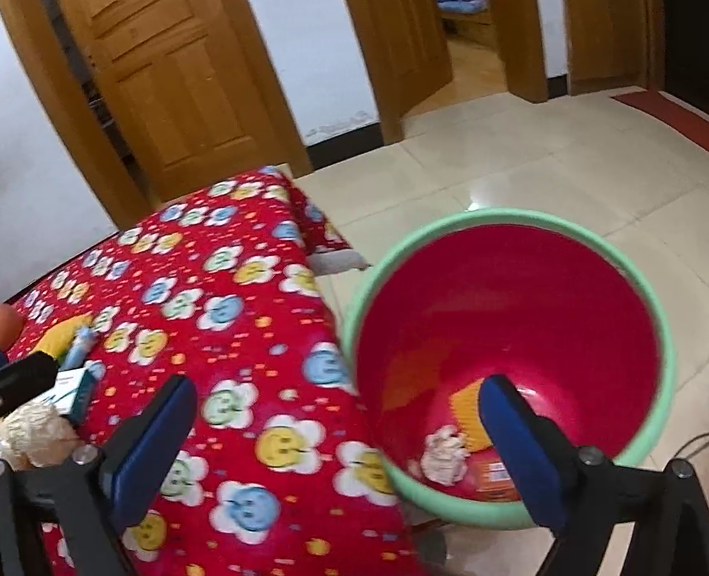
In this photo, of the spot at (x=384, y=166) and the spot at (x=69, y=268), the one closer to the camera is the spot at (x=69, y=268).
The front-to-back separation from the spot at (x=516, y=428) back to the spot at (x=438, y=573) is 114 mm.
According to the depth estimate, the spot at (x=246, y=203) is 398 mm from the camera.
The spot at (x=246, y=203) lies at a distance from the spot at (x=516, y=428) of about 376 mm.
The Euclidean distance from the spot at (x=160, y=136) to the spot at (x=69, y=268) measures 1470 mm.
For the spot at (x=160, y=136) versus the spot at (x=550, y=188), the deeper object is the spot at (x=160, y=136).
